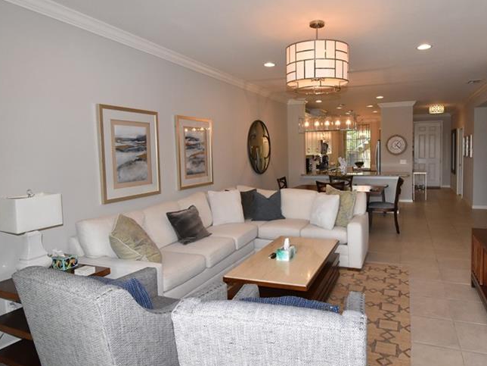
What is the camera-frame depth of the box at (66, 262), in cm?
285.8
